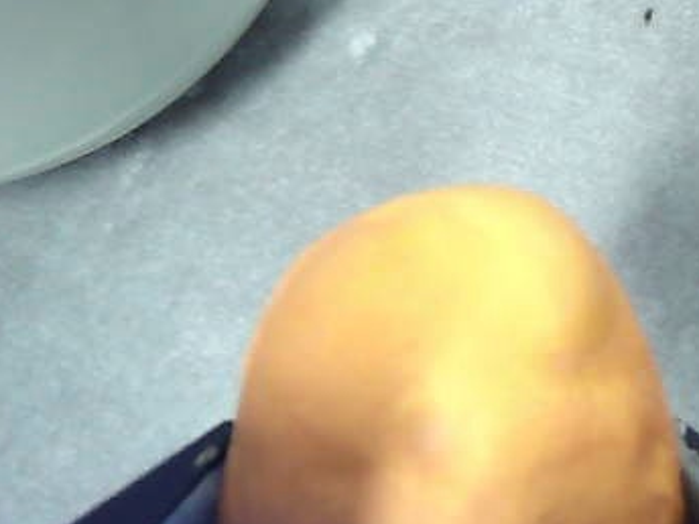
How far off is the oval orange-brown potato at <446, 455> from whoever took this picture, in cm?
~8.8 cm.
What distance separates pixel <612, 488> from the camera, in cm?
~9.4 cm.
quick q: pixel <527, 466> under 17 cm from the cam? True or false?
True.
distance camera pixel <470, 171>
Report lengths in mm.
~272 mm.
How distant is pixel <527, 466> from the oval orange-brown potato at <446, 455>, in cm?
~0.8 cm.
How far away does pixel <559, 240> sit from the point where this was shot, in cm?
~10.8 cm.
